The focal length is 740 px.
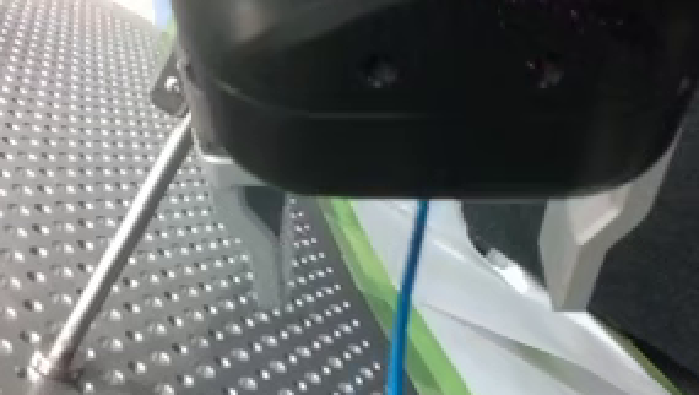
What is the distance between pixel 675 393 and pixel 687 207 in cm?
20.4

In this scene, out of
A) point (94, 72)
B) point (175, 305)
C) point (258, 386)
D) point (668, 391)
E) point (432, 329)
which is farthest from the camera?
point (668, 391)

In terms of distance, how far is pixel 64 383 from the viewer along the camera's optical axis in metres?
0.26

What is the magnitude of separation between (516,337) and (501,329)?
0.01 m

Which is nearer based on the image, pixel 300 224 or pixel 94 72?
pixel 300 224

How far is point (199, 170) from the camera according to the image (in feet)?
1.70

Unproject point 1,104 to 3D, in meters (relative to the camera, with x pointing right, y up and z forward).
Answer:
(-0.195, 0.052, 0.430)

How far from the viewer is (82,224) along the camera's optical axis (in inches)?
14.32

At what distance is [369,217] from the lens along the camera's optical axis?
2.179ft

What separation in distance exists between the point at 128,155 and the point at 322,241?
143mm

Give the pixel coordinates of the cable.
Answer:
[398,347]

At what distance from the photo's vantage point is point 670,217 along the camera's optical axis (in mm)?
825

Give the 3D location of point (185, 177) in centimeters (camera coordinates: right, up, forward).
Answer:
(-10.7, 1.2, 48.9)

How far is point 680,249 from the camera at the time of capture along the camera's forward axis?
2.686 ft

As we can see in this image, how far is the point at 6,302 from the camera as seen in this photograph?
277 mm

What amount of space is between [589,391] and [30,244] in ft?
1.49

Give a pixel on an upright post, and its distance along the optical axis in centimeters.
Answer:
[114, 263], 25.0 centimeters

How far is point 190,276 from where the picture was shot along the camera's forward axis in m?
0.37

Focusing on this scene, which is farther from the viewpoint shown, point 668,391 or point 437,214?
point 437,214
